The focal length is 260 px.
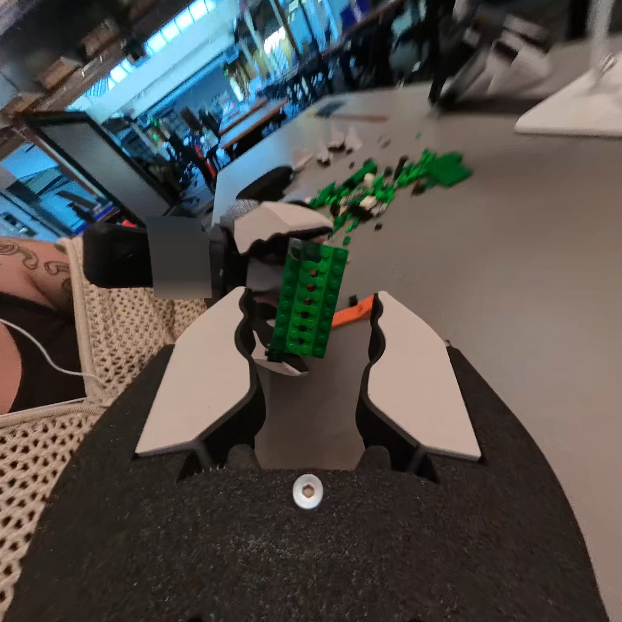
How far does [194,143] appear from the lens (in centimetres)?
381.3

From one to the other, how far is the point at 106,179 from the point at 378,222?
2.262 ft

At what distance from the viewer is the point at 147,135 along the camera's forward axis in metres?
4.56

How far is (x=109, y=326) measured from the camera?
11.57 inches

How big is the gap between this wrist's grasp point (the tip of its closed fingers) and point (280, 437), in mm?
139

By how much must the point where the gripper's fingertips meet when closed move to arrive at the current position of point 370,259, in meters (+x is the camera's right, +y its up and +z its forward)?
(0.071, 0.052, 0.166)

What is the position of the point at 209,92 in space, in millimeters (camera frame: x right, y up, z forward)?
(-1896, 4078, 4871)

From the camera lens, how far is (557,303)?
7.15 inches

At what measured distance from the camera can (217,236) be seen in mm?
210

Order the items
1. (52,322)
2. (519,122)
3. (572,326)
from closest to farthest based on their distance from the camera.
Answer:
(572,326), (52,322), (519,122)

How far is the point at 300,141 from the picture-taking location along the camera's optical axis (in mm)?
1015

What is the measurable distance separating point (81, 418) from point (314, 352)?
217 millimetres

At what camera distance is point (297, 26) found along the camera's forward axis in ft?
13.22

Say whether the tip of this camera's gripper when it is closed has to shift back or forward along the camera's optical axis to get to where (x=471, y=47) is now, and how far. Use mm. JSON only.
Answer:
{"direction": "forward", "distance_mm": 265}

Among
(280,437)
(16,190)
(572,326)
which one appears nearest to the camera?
(572,326)

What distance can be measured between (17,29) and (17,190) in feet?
8.51

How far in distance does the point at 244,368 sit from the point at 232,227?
0.482 ft

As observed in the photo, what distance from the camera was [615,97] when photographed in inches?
10.95

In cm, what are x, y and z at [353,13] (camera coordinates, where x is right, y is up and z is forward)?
(44.4, 312.4, 273.9)

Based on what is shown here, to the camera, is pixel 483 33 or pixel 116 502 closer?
pixel 116 502

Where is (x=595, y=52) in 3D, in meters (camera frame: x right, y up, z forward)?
(0.312, 0.283, 0.286)

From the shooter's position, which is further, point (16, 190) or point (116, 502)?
point (16, 190)

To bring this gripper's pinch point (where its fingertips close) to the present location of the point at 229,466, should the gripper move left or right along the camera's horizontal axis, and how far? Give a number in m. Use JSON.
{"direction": "left", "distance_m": 0.018}

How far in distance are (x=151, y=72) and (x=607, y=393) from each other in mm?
6895

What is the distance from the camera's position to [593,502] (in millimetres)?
120

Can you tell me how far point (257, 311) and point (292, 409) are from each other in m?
0.10
